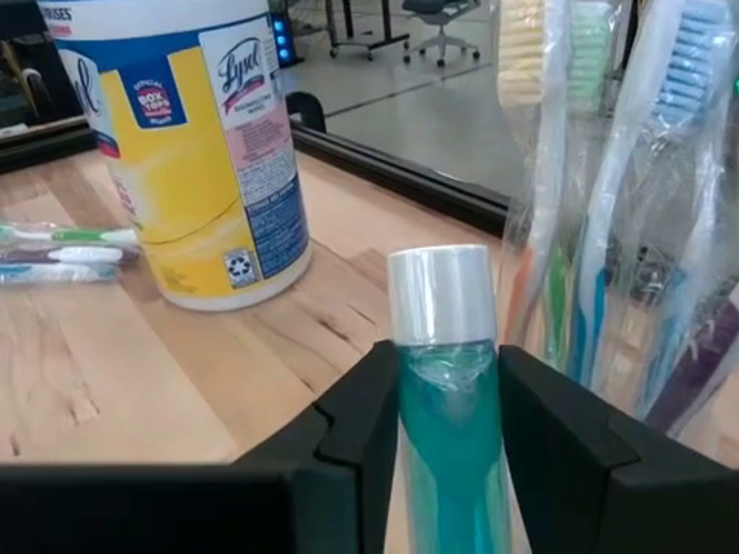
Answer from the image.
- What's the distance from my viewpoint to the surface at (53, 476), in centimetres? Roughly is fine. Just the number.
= 4
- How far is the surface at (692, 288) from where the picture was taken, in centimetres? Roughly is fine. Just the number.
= 10
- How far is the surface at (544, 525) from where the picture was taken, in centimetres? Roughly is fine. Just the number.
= 8
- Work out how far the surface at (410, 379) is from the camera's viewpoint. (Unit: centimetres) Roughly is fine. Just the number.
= 10
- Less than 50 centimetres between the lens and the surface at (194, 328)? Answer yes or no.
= Yes.
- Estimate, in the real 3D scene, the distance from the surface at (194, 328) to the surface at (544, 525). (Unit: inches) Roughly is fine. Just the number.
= 11
